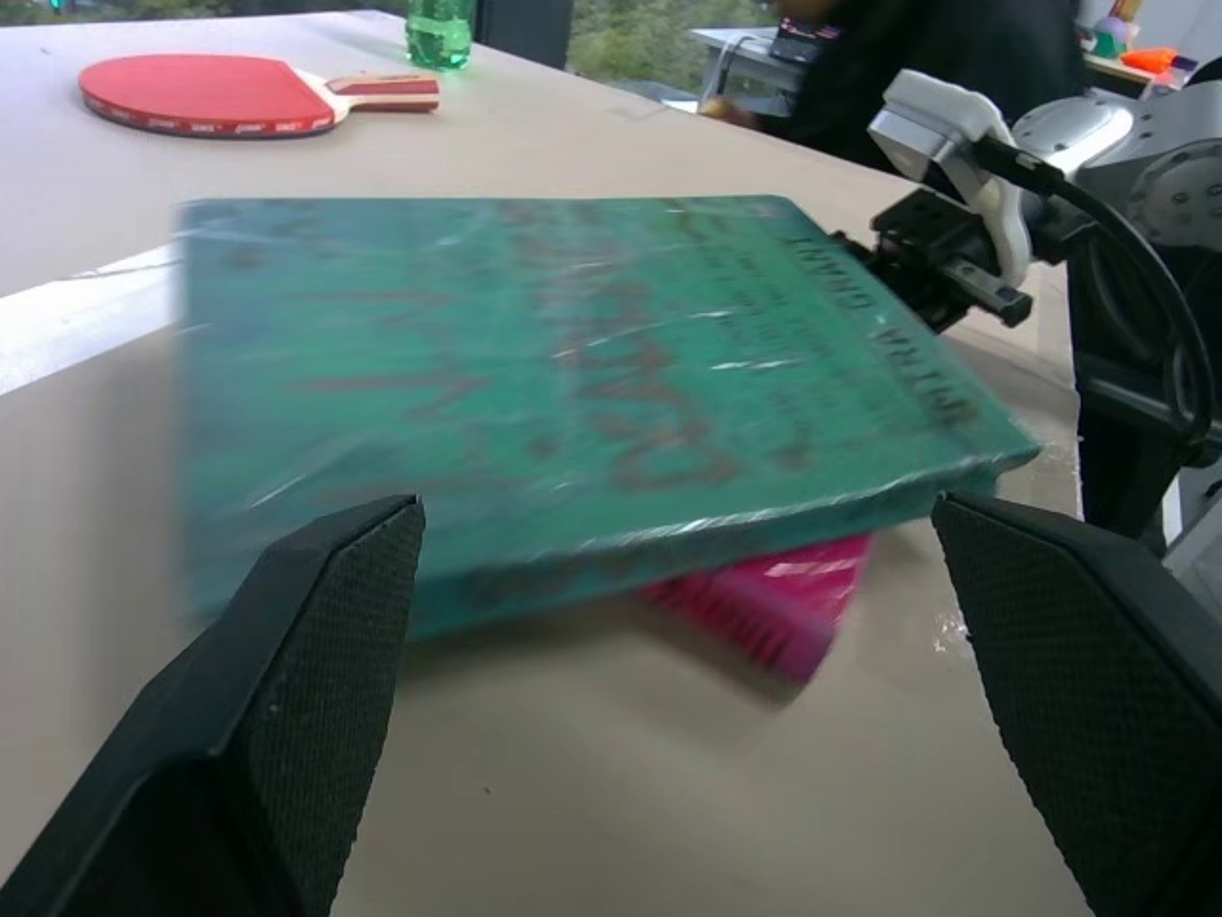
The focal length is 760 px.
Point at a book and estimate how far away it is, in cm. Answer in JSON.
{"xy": [573, 384], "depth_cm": 21.6}
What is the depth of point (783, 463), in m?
0.20
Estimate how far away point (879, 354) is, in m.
0.26
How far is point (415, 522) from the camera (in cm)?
10.0
